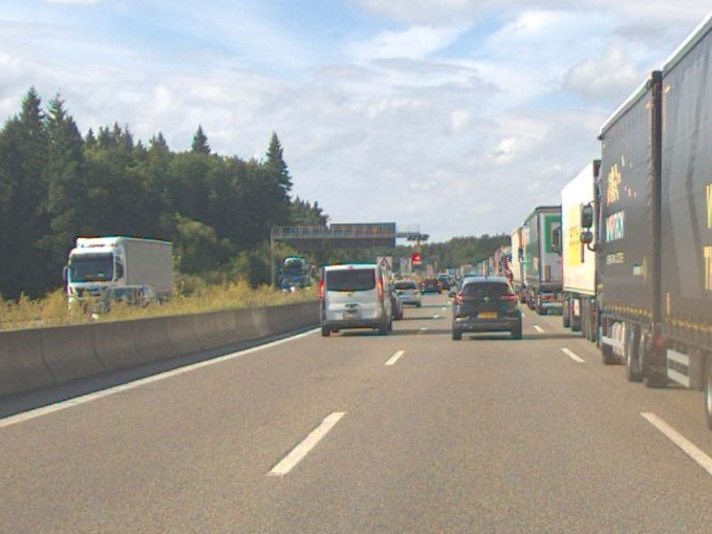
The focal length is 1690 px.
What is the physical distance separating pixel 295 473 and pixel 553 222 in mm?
51636

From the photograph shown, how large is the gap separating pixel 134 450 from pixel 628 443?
15.0ft

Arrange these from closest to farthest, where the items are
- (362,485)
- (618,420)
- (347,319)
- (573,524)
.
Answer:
(573,524)
(362,485)
(618,420)
(347,319)

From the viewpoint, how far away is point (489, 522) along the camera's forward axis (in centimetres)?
1084

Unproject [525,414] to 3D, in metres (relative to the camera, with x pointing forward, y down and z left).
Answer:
(19.05, 1.59, -1.92)

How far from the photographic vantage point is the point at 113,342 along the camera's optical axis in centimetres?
3123

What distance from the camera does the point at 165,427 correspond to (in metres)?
18.2

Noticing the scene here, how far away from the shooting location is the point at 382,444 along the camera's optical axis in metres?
16.0

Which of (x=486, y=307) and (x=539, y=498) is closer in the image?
(x=539, y=498)

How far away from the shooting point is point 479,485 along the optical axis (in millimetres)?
12510

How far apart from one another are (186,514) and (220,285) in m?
42.4

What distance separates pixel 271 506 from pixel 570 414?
25.9ft

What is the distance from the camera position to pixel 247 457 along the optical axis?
49.1 ft

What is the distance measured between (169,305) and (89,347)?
1450cm

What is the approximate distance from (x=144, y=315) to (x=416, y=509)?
26.2 m

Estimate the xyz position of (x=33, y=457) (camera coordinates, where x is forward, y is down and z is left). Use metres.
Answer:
(15.30, 1.61, 2.84)

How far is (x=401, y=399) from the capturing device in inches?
859

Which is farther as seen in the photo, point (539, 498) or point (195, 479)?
point (195, 479)

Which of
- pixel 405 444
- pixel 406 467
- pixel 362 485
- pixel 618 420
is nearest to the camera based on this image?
pixel 362 485

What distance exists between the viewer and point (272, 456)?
15.0m

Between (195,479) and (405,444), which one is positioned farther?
(405,444)

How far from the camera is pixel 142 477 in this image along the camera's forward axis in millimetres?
13498

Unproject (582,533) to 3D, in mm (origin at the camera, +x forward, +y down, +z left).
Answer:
(10365, 1565, -1393)
